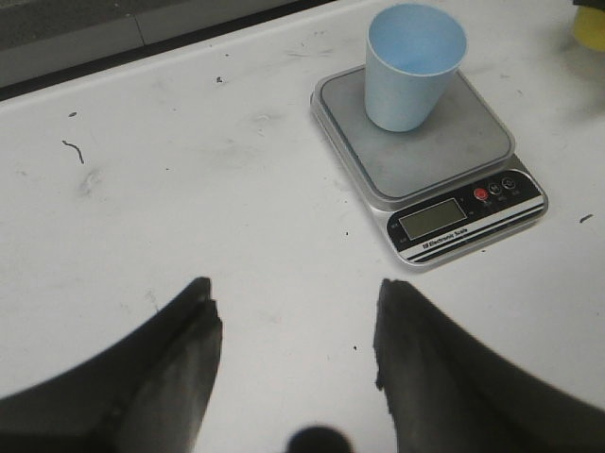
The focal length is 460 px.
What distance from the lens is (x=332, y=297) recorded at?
37.5cm

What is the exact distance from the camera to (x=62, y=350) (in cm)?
35.1

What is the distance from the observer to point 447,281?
38.3cm

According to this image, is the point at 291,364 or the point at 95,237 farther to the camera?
the point at 95,237

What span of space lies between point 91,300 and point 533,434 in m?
0.370

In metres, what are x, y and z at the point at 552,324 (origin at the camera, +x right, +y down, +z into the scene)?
(0.196, 0.093, 0.368)

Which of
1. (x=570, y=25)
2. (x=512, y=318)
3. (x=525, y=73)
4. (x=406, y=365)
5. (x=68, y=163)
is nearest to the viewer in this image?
(x=406, y=365)

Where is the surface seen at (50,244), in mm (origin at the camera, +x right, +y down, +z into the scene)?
(-212, 33, 392)

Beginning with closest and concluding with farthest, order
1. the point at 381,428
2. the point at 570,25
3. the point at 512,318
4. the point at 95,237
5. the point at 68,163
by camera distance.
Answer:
the point at 381,428 → the point at 512,318 → the point at 95,237 → the point at 68,163 → the point at 570,25

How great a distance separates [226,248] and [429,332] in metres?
0.315

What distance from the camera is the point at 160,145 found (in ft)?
1.454

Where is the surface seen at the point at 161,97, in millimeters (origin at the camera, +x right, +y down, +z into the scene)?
(-144, -109, 471)

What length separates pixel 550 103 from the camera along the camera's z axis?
0.478 m

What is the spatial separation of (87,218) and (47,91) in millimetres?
159

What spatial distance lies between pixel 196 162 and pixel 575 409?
39.9cm

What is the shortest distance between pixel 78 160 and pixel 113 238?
92 millimetres

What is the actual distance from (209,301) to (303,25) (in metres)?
0.472

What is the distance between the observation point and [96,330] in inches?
14.12

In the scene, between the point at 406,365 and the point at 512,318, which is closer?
the point at 406,365

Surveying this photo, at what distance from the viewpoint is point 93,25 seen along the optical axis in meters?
0.442

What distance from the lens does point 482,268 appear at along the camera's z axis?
389mm

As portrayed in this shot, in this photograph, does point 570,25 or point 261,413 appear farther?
point 570,25

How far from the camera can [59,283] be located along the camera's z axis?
0.376m
